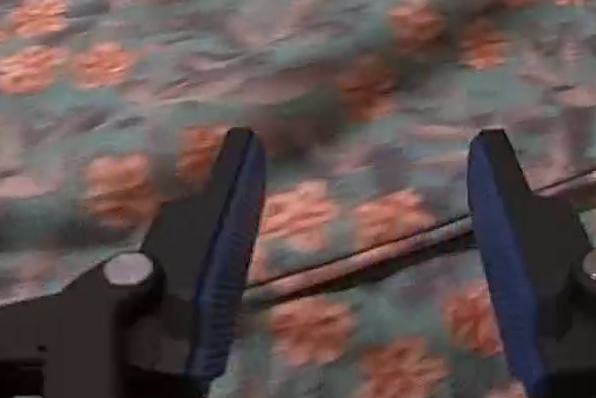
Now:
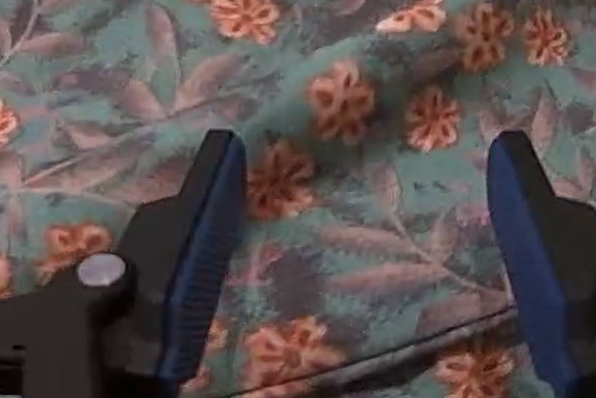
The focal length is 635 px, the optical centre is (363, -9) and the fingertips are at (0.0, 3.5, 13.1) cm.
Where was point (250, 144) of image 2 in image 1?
[344, 59]
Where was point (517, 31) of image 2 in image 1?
out of view
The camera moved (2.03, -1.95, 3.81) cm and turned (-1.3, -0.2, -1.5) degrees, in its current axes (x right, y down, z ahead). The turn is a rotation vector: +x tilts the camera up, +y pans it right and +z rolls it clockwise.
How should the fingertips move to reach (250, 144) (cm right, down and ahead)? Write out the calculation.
Same point in image 1: (344, 59)
Lens distortion: small
With the camera's turn undone = (344, 59) rotated by (1.3, 0.2, 1.5) degrees = (345, 44)
Parallax in y = 44 - 144 = -100 px
Pixels from centre = 44 - (-9) = 53 px
Depth = (focal length × move down - pixels from centre × move ahead) / parallax = (635 × (-1.95) - 53 × 3.81) / (-100) = (-1238.25 - 201.93) / (-100) = -1440.18 / (-100) = 14.4 cm
Right of the camera = (x - centre x) × depth / focal length = (250 - 363) × 14.4 / 635 = -2.6 cm
Down from the camera = (y - centre y) × depth / focal length = (144 - (-9)) × 14.4 / 635 = 3.5 cm
From the fingertips = (right, down, depth) - fingertips = (-2.6, 3.5, 14.4) - (0.0, 3.5, 13.1) = (-2.6, 0.0, 1.3) cm
Between the fingers? maybe
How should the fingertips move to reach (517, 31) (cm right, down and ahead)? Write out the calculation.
Same point in image 1: out of view, so can't triangulate
Depth ≈ 17.8 cm
Right of the camera = (x - centre x) × depth / focal length = (517 - 363) × 17.8 / 635 = 4.3 cm
Down from the camera = (y - centre y) × depth / focal length = (31 - (-9)) × 17.8 / 635 = 1.1 cm
From the fingertips = (right, down, depth) - fingertips = (4.3, 1.1, 17.8) - (0.0, 3.5, 13.1) = (4.3, -2.4, 4.7) cm
Between the fingers? no
